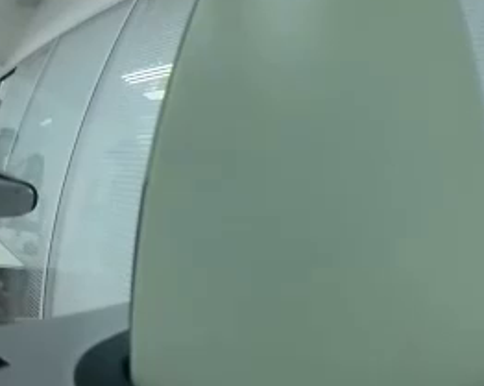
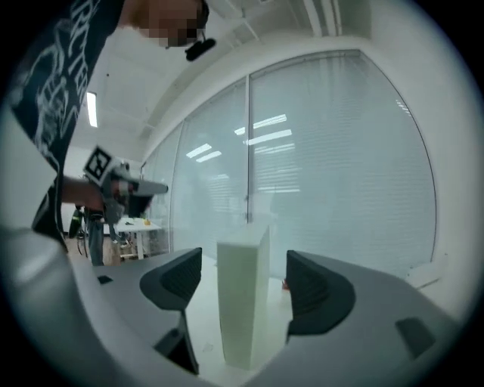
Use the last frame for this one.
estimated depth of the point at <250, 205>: 67 cm
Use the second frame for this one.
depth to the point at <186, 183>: 108 cm
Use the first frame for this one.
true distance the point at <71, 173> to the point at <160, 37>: 70 cm
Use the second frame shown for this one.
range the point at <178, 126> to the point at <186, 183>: 116 cm
